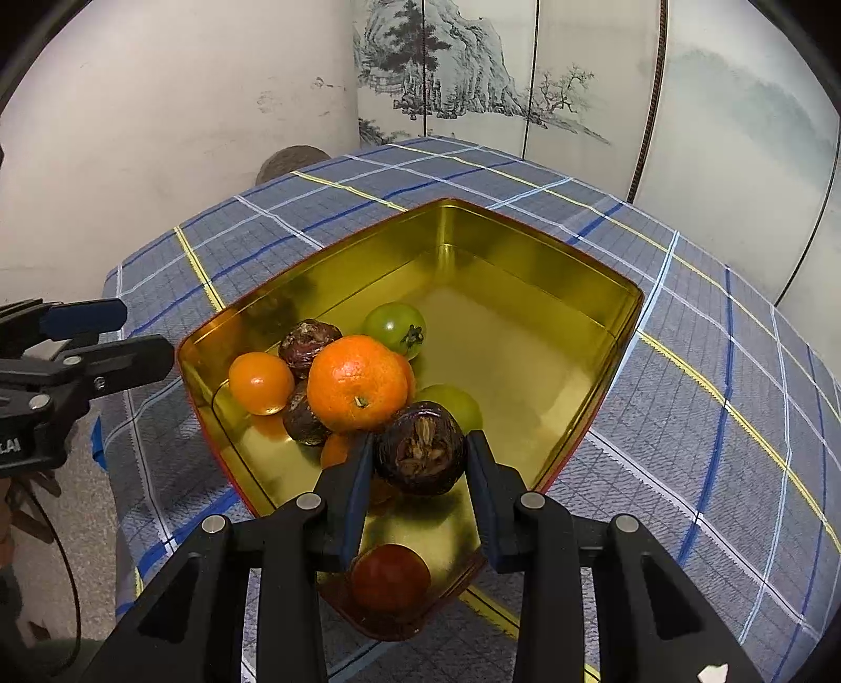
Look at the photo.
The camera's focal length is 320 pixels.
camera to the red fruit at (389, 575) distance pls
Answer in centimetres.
Estimated at 9.7 centimetres.
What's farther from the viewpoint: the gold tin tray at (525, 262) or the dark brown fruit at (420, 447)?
The gold tin tray is the farther one.
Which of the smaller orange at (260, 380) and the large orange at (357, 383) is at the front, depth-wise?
It's the large orange.
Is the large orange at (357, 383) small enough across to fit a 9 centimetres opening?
Yep
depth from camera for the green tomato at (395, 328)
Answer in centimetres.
Approximately 17.0 centimetres.
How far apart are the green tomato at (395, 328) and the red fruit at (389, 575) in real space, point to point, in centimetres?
I get 11.9 centimetres.
